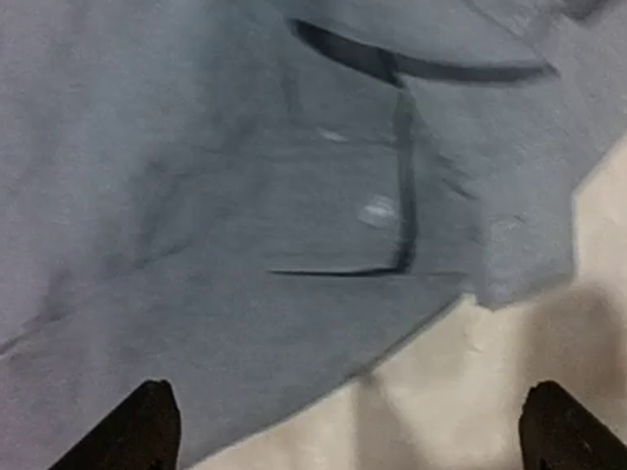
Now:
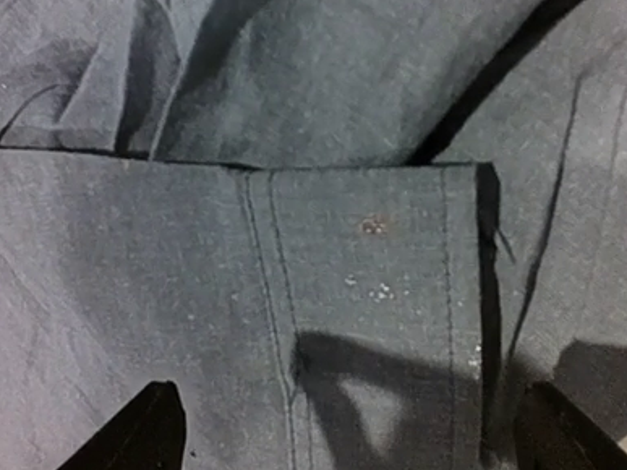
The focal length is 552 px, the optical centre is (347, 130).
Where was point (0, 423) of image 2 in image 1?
out of view
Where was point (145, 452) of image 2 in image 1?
on the gripper
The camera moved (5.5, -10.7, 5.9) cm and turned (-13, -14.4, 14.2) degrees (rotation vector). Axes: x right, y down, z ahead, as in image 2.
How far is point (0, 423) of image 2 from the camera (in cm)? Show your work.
In image 1: out of view, so can't triangulate
Depth ≈ 24.4 cm
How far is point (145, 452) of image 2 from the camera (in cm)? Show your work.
In image 1: it moves with the camera, so can't triangulate
Depth ≈ 7.4 cm
